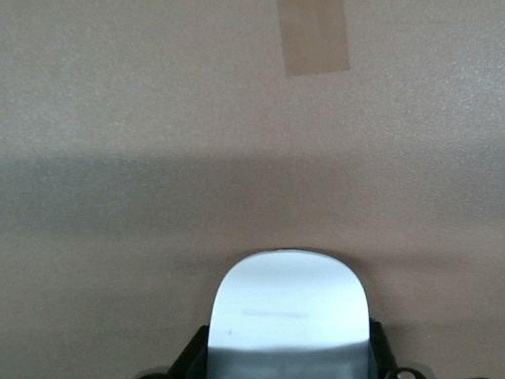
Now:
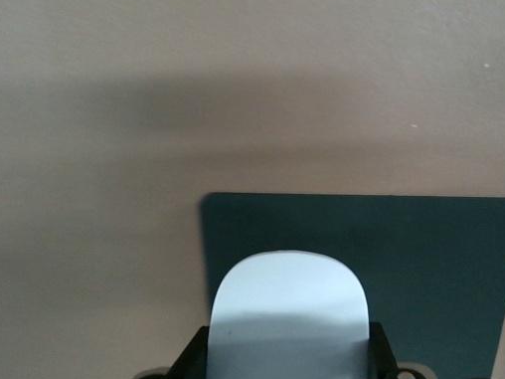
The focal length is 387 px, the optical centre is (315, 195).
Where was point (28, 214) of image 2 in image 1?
[441, 362]
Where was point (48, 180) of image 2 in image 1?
[490, 311]
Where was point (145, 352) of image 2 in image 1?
out of view
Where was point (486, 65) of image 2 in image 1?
out of view
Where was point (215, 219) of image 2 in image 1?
out of view
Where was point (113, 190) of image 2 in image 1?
out of view
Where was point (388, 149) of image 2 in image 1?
out of view
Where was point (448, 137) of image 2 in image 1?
out of view
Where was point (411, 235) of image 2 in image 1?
out of view
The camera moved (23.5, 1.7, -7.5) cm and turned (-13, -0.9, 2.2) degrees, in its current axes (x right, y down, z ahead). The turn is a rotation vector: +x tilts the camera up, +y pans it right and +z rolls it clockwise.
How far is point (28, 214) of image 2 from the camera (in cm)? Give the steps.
Same point in image 1: (441, 362)
Lens distortion: small
Corrected for the turn = (441, 362) rotated by (13, 0.9, -2.2) degrees = (444, 262)
Parallax in x = 444 - 28 = 416 px
Pixels from centre = 444 - 315 = 129 px
Depth = (focal length × move right - pixels from centre × move ahead) / parallax = (387 × 23.5 - 129 × (-7.5)) / 416 = (9094.5 - (-967.5)) / 416 = 10062 / 416 = 24.2 cm
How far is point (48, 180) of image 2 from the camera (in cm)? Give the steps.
Same point in image 1: (490, 311)
Lens distortion: small
Corrected for the turn = (490, 311) rotated by (13, 0.9, -2.2) degrees = (493, 214)
Parallax in x = 493 - 48 = 445 px
Pixels from centre = 493 - 315 = 178 px
Depth = (focal length × move right - pixels from centre × move ahead) / parallax = (387 × 23.5 - 178 × (-7.5)) / 445 = (9094.5 - (-1335)) / 445 = 10429.5 / 445 = 23.4 cm
